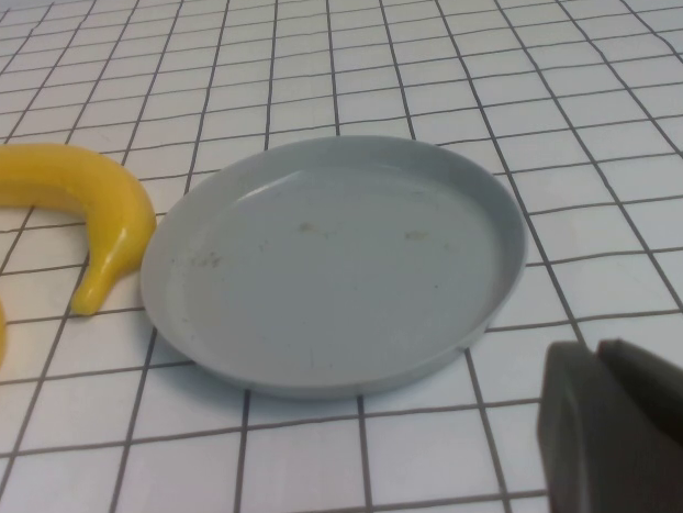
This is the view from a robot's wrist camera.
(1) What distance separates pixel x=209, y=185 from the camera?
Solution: ~379mm.
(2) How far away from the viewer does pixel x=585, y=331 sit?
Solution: ~293mm.
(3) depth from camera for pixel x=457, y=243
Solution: ~340mm.
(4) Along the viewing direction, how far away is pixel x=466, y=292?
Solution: ~314mm.
